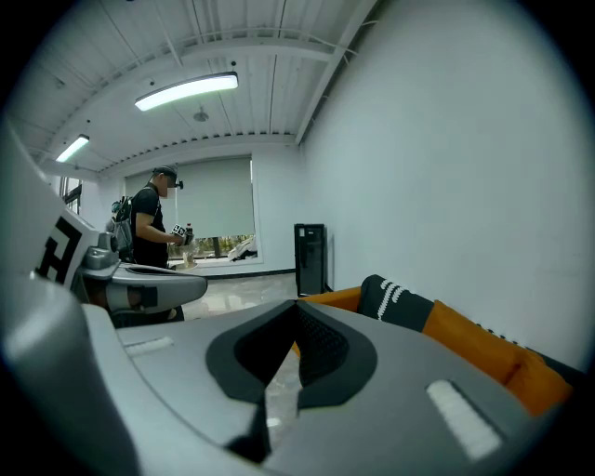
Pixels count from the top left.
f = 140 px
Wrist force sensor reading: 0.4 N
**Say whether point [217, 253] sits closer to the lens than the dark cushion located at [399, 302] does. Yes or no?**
no

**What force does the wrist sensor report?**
The wrist sensor reports a force of 0.4 N.

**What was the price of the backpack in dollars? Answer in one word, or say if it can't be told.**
Unknown

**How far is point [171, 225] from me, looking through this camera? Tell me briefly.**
It's 2.47m away.

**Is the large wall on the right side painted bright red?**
No, it's pale.

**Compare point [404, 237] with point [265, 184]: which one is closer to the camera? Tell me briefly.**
Should be point [404, 237].

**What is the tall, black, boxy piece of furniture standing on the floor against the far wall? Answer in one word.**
Cabinet

